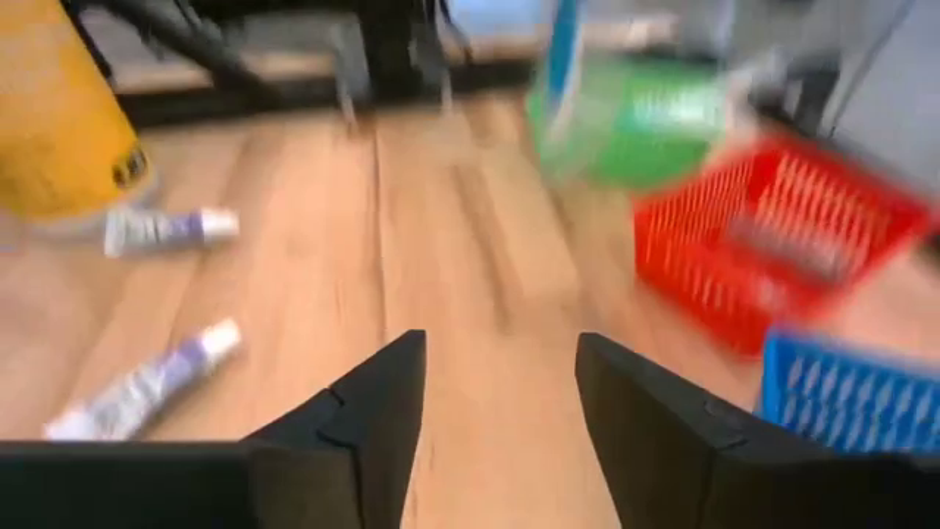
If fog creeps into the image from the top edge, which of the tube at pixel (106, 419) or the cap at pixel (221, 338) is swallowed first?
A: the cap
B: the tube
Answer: A
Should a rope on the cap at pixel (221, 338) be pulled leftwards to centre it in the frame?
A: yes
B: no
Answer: B
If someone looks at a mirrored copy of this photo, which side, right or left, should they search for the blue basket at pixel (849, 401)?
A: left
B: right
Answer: A
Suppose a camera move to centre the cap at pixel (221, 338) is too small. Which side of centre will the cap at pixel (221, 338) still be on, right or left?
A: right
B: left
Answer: B
